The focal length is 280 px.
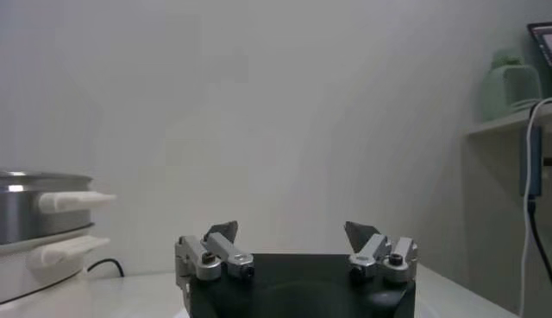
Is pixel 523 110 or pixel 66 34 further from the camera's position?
pixel 66 34

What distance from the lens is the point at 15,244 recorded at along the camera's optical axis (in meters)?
0.299

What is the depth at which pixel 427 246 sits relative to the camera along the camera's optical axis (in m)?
0.696

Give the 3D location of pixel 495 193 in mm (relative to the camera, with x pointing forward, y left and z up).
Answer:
(714, -552, -84)

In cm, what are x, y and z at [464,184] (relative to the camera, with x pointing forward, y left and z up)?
(71.3, -47.1, -6.1)

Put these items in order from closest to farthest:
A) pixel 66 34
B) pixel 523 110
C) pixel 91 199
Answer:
1. pixel 91 199
2. pixel 523 110
3. pixel 66 34

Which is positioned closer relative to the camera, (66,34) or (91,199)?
(91,199)

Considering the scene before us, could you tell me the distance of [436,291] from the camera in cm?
45.1

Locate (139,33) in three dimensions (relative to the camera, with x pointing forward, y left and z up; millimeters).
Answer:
(700, 349, 316)

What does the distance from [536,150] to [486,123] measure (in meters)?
0.171

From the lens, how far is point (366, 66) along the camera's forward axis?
72.3cm

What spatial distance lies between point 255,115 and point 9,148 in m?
0.600

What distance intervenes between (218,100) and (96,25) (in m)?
0.358

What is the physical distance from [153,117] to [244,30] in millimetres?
314

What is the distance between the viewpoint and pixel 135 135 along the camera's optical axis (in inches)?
26.97

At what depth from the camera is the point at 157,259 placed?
0.663 m

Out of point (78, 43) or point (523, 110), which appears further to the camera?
point (78, 43)

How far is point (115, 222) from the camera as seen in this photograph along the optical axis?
66.7 centimetres

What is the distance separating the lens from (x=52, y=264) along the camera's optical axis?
1.049 feet

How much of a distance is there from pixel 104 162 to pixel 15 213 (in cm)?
40.4

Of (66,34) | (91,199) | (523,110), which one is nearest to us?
(91,199)

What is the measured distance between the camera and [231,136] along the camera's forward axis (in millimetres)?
694

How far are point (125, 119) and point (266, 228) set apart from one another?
43.4cm
